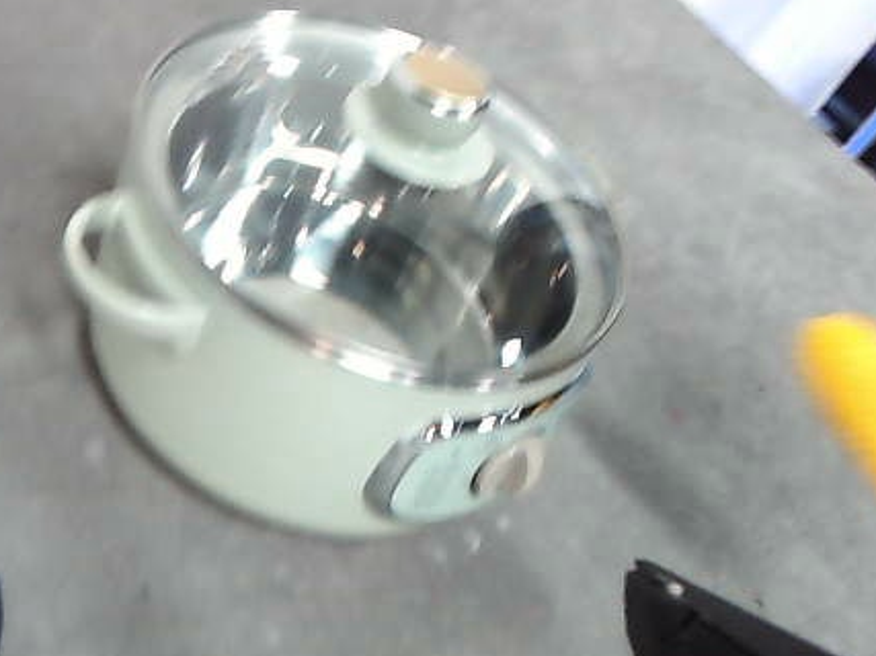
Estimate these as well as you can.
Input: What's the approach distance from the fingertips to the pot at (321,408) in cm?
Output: Approximately 23.0 centimeters
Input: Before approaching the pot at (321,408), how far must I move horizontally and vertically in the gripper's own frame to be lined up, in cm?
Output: 0.2 centimeters to the right, 5.7 centimeters down
